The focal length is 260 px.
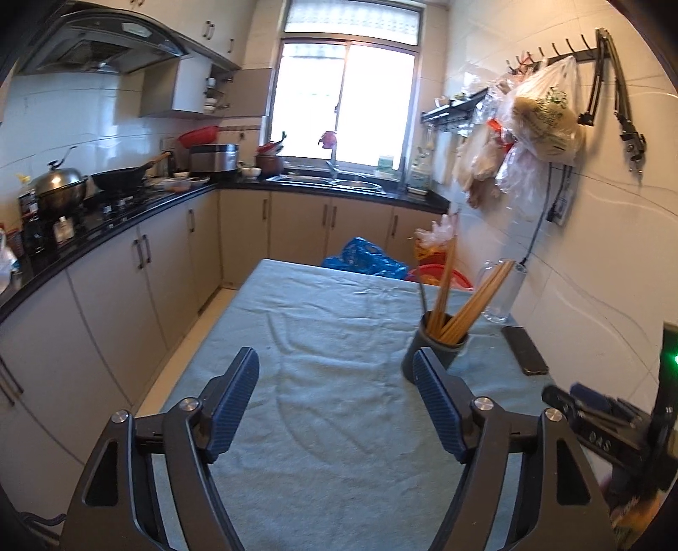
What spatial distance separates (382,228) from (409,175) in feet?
1.92

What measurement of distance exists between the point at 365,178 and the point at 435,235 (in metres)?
0.86

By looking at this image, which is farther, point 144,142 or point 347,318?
point 144,142

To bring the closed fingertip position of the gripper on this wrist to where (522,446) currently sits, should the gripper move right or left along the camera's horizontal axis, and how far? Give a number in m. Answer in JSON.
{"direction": "right", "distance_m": 0.062}

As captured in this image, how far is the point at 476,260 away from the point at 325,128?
5.031 feet

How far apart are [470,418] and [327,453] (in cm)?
26.5

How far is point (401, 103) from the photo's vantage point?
5.512ft

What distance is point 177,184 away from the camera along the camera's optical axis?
1129mm

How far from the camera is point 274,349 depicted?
41.5 centimetres

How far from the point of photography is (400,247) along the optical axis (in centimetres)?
158.5

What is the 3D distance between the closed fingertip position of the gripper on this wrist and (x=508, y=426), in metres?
0.09

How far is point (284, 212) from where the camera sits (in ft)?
4.98

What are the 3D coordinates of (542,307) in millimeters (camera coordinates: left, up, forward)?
(-624, -75, 610)

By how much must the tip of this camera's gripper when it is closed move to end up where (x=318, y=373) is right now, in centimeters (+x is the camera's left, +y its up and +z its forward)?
(2.9, -10.5, 25.4)

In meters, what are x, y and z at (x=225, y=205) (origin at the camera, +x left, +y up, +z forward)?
(0.711, 0.491, 1.502)

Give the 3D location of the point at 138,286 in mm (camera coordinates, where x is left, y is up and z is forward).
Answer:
(825, -18, 853)

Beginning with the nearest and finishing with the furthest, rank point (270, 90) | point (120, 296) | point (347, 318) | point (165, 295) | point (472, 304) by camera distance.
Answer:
point (472, 304) < point (347, 318) < point (120, 296) < point (165, 295) < point (270, 90)

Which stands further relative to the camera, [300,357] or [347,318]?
[347,318]

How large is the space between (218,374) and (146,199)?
1094 mm

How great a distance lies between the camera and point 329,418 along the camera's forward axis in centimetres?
31.5

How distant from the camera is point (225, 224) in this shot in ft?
5.13

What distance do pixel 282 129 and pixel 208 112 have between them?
62.7cm

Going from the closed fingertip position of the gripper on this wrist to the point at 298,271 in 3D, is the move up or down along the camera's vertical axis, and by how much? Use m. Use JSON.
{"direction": "up", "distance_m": 0.063}

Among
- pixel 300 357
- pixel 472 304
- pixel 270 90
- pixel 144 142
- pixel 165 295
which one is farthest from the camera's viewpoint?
pixel 270 90

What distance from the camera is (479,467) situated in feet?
0.16

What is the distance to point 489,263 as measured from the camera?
0.56 metres
